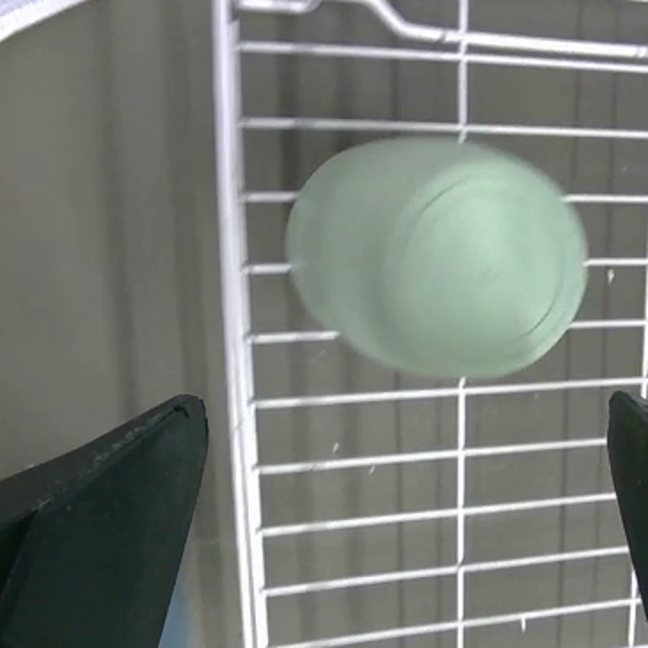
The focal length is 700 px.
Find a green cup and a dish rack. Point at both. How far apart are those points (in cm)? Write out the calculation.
Green cup: pixel (439, 251), depth ≈ 15.9 cm
Dish rack: pixel (439, 595), depth ≈ 34.6 cm
Offset in the image plane ≈ 15.3 cm
Depth offset = 34.6 - 15.9 = 18.7 cm
Distance = √(offset in the image plane² + depth offset²) = √(15.3² + 18.7²) = 24.2 cm
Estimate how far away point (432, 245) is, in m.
0.16
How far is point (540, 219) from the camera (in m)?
0.16
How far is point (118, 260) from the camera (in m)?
0.29
